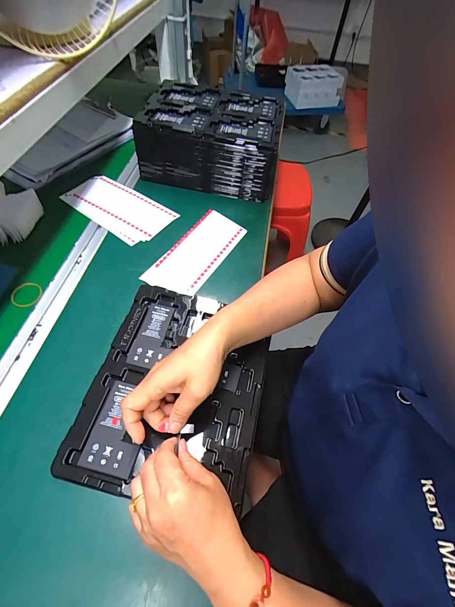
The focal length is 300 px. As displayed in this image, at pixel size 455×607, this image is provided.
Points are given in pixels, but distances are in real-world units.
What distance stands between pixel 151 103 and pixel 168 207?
0.209 m

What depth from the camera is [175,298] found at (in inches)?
18.43

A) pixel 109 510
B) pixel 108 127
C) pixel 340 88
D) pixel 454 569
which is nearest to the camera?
pixel 454 569

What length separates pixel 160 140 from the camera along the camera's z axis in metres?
0.561

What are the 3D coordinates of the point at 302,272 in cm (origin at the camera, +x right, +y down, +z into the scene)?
(10.7, -4.5, 42.3)

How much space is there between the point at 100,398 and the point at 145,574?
190 millimetres

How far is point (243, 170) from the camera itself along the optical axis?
23.07 inches

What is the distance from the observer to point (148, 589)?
0.293 meters

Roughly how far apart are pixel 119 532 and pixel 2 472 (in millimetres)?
151

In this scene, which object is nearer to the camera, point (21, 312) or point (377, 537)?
point (377, 537)

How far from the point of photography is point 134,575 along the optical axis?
29.8 centimetres

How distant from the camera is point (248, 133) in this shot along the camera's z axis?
1.877 ft

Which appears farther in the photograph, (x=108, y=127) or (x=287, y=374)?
(x=108, y=127)

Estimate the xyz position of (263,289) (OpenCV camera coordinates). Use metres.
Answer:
(0.047, -0.018, 0.387)

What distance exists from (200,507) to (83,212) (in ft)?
1.792

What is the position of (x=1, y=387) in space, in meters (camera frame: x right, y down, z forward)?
(-0.298, 0.111, 0.389)

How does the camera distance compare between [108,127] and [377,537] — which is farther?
[108,127]

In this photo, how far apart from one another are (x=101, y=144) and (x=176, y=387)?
2.091ft

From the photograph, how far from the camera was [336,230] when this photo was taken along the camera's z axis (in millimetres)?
1607

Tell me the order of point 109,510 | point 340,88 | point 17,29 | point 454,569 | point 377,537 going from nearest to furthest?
point 454,569
point 377,537
point 109,510
point 17,29
point 340,88

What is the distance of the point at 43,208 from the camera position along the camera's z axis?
0.563 m

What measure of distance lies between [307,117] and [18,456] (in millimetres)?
2385

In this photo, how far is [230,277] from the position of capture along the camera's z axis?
1.698 feet
